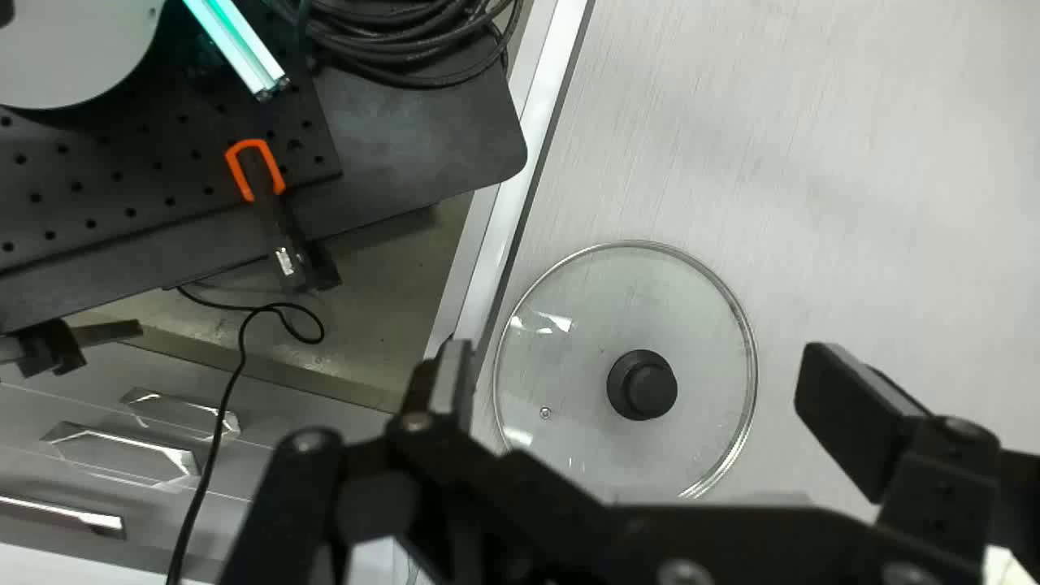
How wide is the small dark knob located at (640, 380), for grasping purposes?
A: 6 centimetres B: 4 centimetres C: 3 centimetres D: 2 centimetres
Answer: A: 6 centimetres
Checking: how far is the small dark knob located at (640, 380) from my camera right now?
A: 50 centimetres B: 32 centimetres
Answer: A: 50 centimetres
